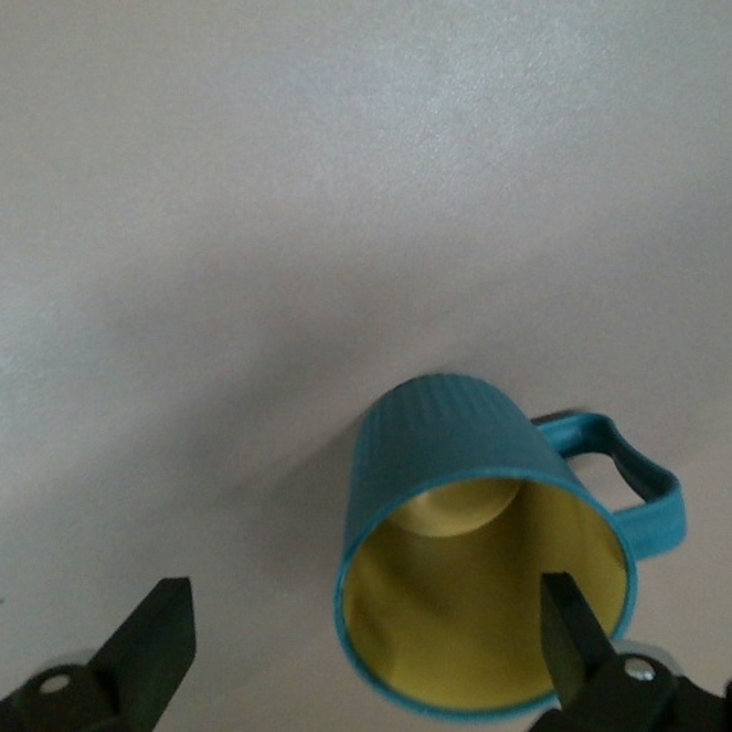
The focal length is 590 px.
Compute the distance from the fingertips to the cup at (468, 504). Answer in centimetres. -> 10.1 centimetres
